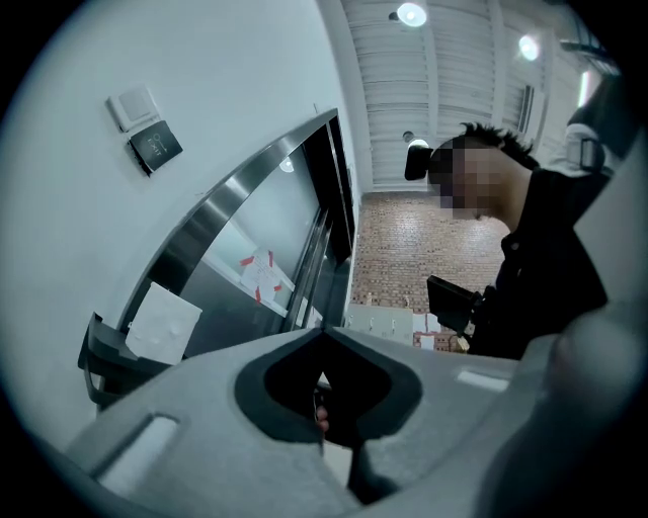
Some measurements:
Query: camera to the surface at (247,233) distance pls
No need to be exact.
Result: Approximately 68 cm.
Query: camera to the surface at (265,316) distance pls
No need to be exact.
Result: Approximately 82 cm.
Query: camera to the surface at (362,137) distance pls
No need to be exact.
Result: Approximately 347 cm.
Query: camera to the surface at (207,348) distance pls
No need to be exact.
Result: Approximately 45 cm.
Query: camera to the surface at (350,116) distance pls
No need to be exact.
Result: Approximately 301 cm.
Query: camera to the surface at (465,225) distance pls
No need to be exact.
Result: Approximately 308 cm.
